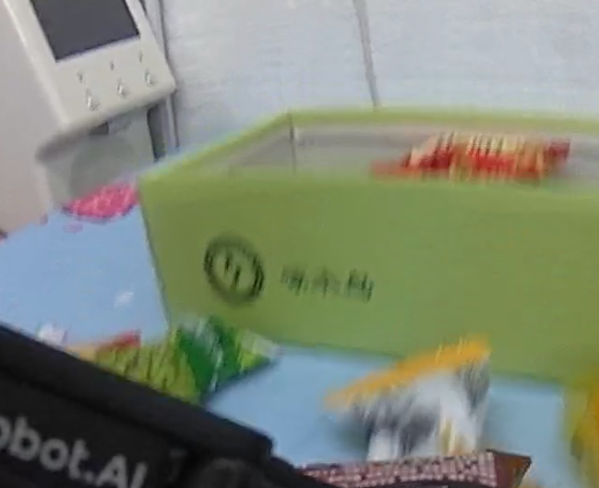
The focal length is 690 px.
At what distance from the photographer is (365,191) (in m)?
0.293

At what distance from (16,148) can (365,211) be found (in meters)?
0.653

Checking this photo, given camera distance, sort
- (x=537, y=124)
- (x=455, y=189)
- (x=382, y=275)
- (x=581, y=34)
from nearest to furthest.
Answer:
(x=455, y=189) → (x=382, y=275) → (x=537, y=124) → (x=581, y=34)

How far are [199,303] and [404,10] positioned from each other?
0.552 meters

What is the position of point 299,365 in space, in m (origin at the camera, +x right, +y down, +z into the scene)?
(0.000, 0.059, 0.330)

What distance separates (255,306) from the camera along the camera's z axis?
34.7 centimetres

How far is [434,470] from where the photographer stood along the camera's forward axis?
133 mm

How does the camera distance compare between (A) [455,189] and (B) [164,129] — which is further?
(B) [164,129]

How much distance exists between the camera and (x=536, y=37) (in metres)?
0.722

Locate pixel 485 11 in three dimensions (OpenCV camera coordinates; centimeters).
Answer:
(20.5, -27.4, 74.0)

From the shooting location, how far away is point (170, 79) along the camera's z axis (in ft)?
3.052

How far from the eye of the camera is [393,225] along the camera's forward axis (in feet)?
0.958

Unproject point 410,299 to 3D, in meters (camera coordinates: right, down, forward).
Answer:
(0.049, 0.024, 0.302)

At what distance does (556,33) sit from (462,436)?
2.053 feet

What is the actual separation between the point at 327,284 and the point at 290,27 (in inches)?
24.31

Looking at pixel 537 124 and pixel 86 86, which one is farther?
pixel 86 86

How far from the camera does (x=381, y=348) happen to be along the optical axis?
31.9 centimetres

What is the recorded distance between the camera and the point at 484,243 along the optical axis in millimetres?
274

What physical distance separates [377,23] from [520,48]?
173 mm

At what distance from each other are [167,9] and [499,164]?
2.355 ft

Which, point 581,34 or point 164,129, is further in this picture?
point 164,129

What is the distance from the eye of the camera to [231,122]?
0.952 metres

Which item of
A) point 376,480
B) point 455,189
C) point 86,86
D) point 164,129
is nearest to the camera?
point 376,480
